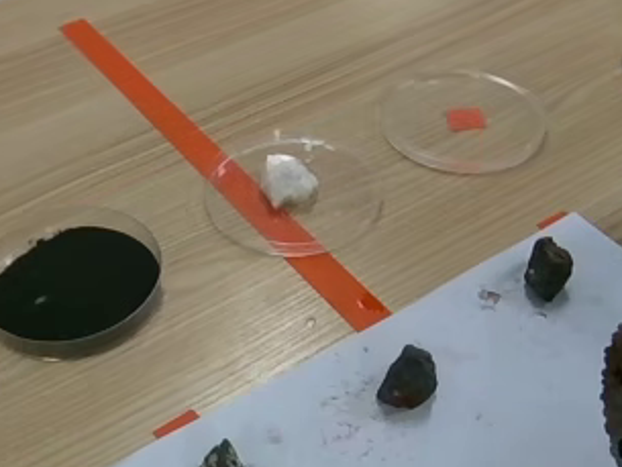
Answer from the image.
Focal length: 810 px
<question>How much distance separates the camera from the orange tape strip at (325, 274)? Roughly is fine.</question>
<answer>0.38 metres</answer>
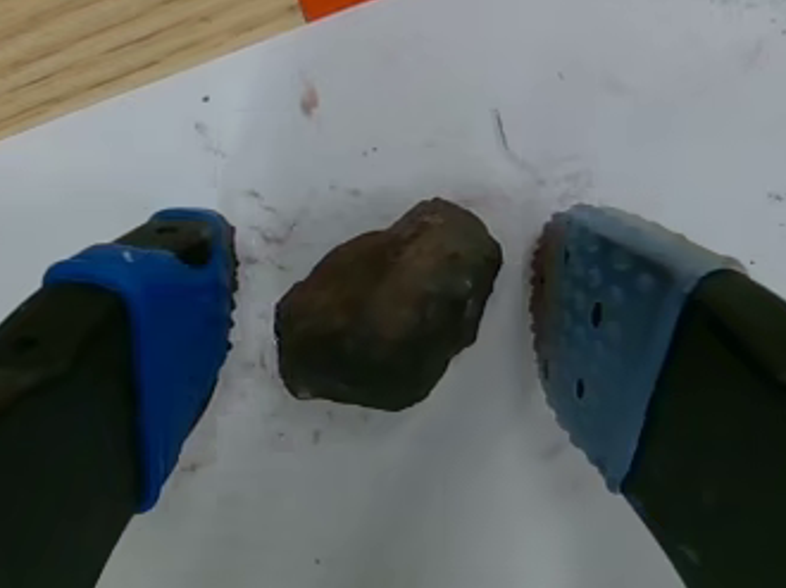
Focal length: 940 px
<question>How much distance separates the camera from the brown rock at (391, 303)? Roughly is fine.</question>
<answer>0.10 metres</answer>
